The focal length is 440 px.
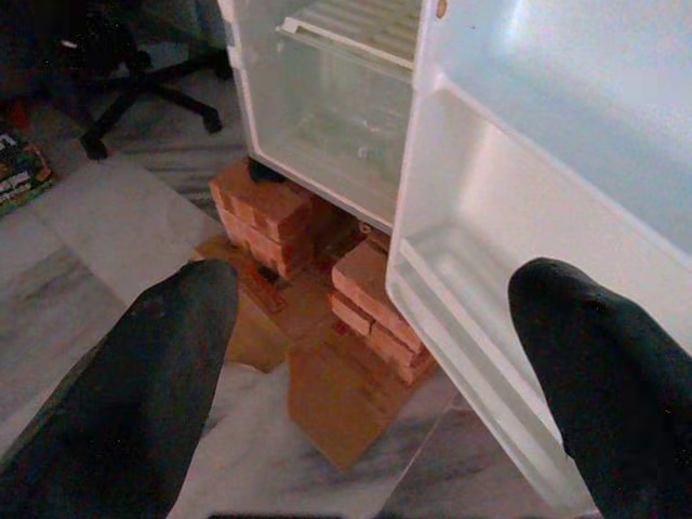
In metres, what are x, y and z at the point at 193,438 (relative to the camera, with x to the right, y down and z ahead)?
(-0.027, 0.031, 0.077)

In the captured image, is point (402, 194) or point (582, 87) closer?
point (582, 87)

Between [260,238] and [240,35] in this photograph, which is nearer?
[240,35]

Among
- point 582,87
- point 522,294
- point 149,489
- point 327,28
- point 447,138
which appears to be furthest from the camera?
point 327,28

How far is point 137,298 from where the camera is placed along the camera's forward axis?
0.257ft

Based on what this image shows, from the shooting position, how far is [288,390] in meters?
0.830

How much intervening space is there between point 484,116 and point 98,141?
1.211 metres

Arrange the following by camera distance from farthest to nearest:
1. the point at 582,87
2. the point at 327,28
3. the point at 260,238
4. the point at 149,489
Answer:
the point at 260,238, the point at 327,28, the point at 582,87, the point at 149,489

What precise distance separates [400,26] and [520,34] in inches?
13.95

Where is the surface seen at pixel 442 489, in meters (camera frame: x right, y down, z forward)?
(0.164, 0.393, 0.756)

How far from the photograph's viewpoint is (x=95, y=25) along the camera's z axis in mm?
924

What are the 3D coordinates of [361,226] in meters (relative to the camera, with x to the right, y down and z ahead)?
(0.032, -0.081, 1.045)

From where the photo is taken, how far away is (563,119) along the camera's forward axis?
0.316 meters

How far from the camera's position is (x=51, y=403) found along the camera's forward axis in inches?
2.42

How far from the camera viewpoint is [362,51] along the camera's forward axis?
2.197ft

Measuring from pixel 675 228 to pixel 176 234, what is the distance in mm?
1028

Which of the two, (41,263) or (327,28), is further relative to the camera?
(41,263)

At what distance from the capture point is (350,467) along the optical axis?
0.773 meters

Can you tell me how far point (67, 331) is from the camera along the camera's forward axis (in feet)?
3.005

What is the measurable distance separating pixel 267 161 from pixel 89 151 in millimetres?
664

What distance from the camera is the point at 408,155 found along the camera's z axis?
43.5 centimetres

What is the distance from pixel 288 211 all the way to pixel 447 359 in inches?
17.94

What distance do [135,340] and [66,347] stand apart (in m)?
1.003
